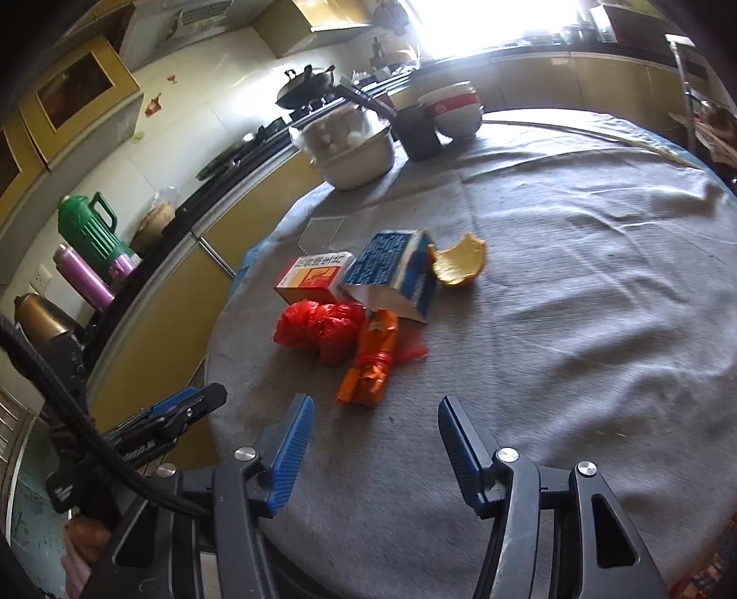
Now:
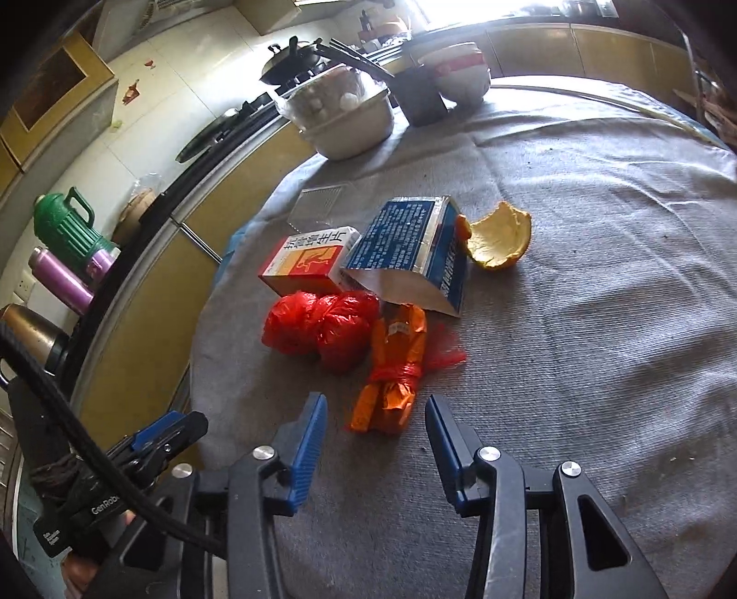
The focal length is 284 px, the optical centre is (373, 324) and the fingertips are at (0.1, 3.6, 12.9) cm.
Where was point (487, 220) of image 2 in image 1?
[455, 248]
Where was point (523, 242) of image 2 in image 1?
[478, 265]
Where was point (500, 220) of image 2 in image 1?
[464, 248]
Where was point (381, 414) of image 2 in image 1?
[360, 389]
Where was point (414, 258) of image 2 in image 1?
[392, 277]
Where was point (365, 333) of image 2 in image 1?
[354, 332]
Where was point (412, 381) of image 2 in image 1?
[384, 365]
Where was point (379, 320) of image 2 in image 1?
[365, 323]
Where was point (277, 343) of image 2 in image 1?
[286, 339]
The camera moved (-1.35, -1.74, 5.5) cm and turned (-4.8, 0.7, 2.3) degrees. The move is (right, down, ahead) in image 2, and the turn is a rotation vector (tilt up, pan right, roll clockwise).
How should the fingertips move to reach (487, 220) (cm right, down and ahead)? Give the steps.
Match in image 1: (455, 248)
Lens distortion: too large to triangulate
Estimated depth ≈ 18.1 cm
Right of the camera ≈ 8.2 cm
Down from the camera ≈ -7.5 cm
From the fingertips = (right, down, depth) - fingertips = (8.2, -7.5, 18.1) - (0.1, 3.6, 12.9) = (8.1, -11.1, 5.2) cm
Between the fingers? no
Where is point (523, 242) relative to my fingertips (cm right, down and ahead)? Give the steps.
Match in image 1: (478, 265)
Lens distortion: too large to triangulate
Estimated depth ≈ 15.5 cm
Right of the camera ≈ 9.4 cm
Down from the camera ≈ -5.2 cm
From the fingertips = (right, down, depth) - fingertips = (9.4, -5.2, 15.5) - (0.1, 3.6, 12.9) = (9.3, -8.8, 2.6) cm
Between the fingers? no
